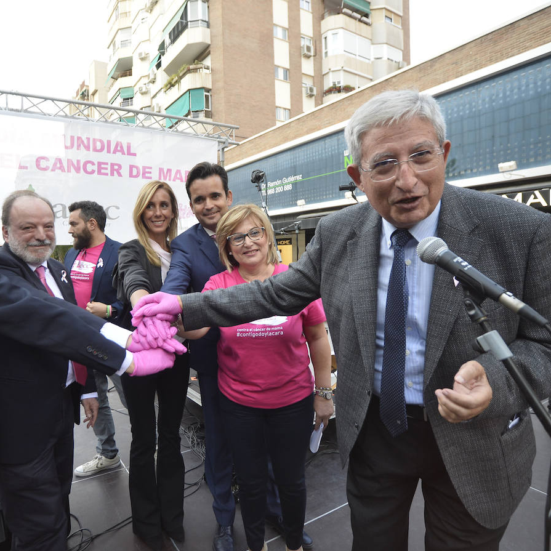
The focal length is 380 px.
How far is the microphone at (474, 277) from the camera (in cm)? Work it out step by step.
Edge pixels: (418, 244), (548, 323)
Real size across the view ≈ 35.1 cm
Size in the image = sqrt((548 - 418)^2 + (323 - 244)^2) = 152 px
Depth = focal length * real size / size in the image = 380 * 35.1 / 152 = 87.8 cm
